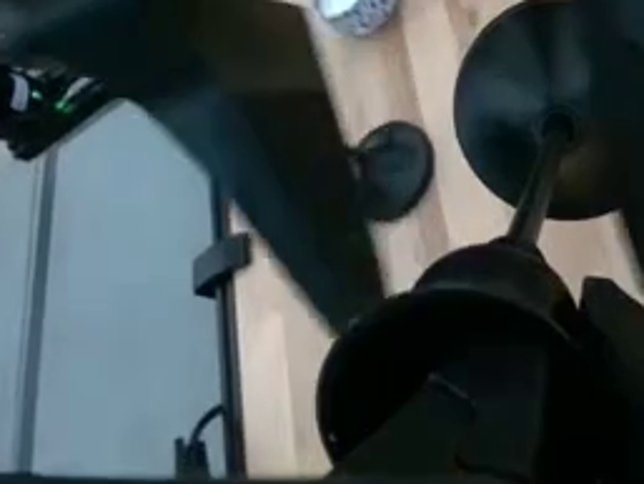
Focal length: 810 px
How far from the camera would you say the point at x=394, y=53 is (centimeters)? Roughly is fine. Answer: 57cm
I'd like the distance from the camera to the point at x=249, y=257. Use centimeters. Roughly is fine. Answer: 61cm
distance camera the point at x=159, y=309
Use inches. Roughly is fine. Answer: 84in
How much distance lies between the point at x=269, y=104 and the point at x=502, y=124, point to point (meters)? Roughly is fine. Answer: 0.05m
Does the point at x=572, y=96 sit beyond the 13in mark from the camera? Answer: no
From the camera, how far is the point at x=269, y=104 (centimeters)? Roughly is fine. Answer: 14cm
